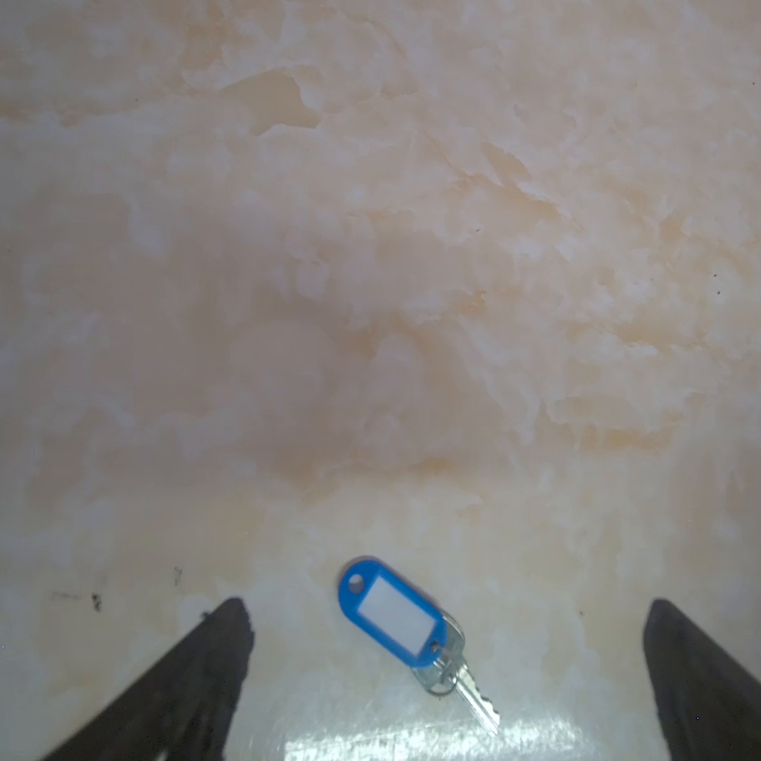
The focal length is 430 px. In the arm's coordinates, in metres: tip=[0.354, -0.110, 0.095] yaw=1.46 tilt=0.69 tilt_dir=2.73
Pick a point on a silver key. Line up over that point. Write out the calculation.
Silver key: pixel (448, 677)
Spot straight below the gripper: (387, 551)
Gap right in the picture ≈ 0.026 m
Gap up in the picture ≈ -0.047 m
Picture right, in the arm's axes = (cos(yaw), sin(yaw)) = (cos(1.46), sin(1.46)) = (0.111, 0.994)
Picture up, in the arm's axes = (-sin(yaw), cos(yaw)) = (-0.994, 0.111)
Move = gap right × picture right + gap up × picture up = 0.026 × (0.111, 0.994) + (-0.047) × (-0.994, 0.111) = (0.050, 0.021) m
Target = tip + move = (0.354, -0.110) + (0.050, 0.021) = (0.404, -0.089) m
Distance to move = √(0.050² + 0.021²) = 0.054 m
Already lined up (within 0.02 m)? 0.054 ≥ 0.02, so no
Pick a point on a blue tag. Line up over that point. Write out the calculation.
Blue tag: pixel (384, 606)
Spot straight below the gripper: (387, 551)
Gap right in the picture ≈ -0.001 m
Gap up in the picture ≈ -0.018 m
Picture right, in the arm's axes = (cos(yaw), sin(yaw)) = (cos(1.46), sin(1.46)) = (0.111, 0.994)
Picture up, in the arm's axes = (-sin(yaw), cos(yaw)) = (-0.994, 0.111)
Move = gap right × picture right + gap up × picture up = -0.001 × (0.111, 0.994) + (-0.018) × (-0.994, 0.111) = (0.018, -0.003) m
Target = tip + move = (0.354, -0.110) + (0.018, -0.003) = (0.372, -0.113) m
Distance to move = √(0.018² + (-0.003)²) = 0.018 m
Already lined up (within 0.02 m)? 0.018 < 0.02, so yes
